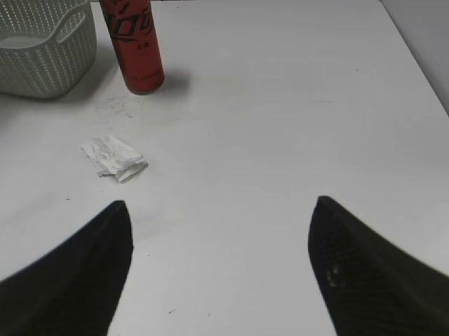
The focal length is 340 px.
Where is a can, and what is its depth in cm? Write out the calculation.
Pixel: (134, 42)
Opposite edges: (114, 48), (157, 40)
Apparent size = √((157 − 114)² + (48 − 40)²) = 44 px
Actual size ≈ 5.2 cm
Depth = focal length × actual size / apparent size = 340 × 5.2 / 44 = 40.2 cm
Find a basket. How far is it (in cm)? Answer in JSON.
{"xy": [42, 62], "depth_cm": 39.7}
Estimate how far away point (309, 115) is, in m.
0.424
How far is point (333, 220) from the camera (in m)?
0.100
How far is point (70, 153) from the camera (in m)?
0.396
